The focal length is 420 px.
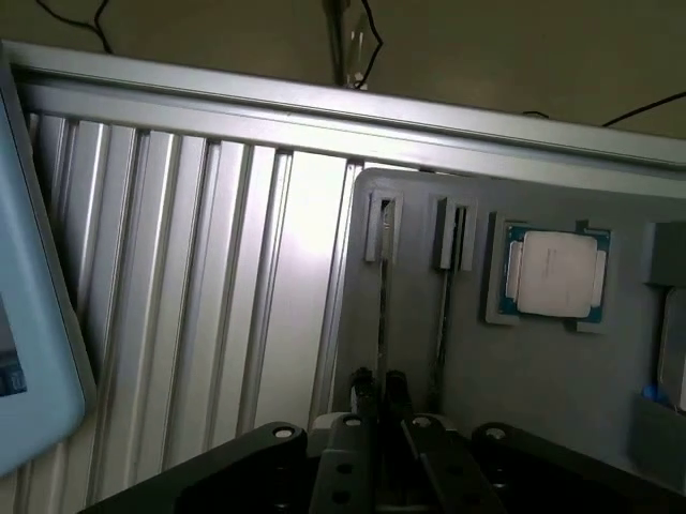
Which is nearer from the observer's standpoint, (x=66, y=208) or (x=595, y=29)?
(x=66, y=208)

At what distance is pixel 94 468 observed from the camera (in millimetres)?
237

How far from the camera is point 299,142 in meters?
0.230

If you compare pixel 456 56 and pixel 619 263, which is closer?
pixel 619 263

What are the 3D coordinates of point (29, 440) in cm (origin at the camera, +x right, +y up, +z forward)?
(-14.9, -8.5, 19.8)

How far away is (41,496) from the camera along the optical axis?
0.779 ft

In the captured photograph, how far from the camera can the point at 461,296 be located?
0.224 m

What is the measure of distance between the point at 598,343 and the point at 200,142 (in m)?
0.241

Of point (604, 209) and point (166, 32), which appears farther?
point (166, 32)

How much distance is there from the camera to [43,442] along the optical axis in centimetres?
19.9

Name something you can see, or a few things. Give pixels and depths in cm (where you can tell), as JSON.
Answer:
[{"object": "ram", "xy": [383, 320]}, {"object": "grey parts tray", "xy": [557, 407], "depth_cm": 22.4}, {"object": "square silver processor", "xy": [552, 273], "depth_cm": 21.1}]

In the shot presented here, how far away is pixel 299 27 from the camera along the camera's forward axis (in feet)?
3.619

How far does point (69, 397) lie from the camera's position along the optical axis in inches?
7.84

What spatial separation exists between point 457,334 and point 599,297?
0.241ft

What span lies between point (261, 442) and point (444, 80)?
116.3 cm

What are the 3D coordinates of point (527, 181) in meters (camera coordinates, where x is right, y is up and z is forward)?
(0.100, 0.044, 0.227)

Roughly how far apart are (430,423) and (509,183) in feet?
0.518

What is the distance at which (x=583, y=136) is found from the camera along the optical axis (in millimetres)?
228
